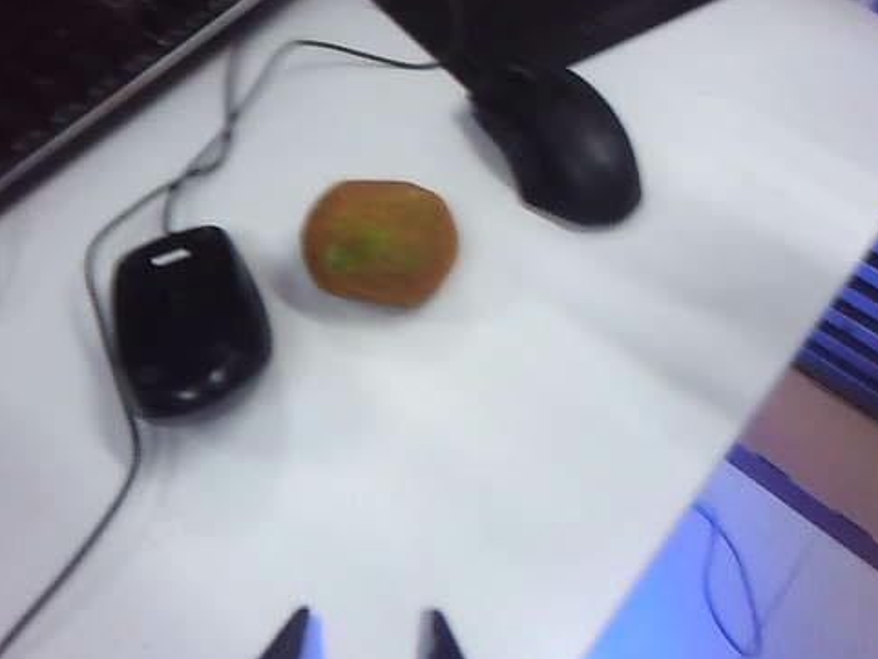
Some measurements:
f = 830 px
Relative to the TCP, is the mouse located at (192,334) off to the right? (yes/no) No
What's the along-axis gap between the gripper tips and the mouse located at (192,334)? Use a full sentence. Along where the gripper points, the separation between its tips and the mouse located at (192,334) is 0.202 meters.
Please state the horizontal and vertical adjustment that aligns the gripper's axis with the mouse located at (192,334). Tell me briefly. You'd move 0.091 meters left and 0.088 meters down.
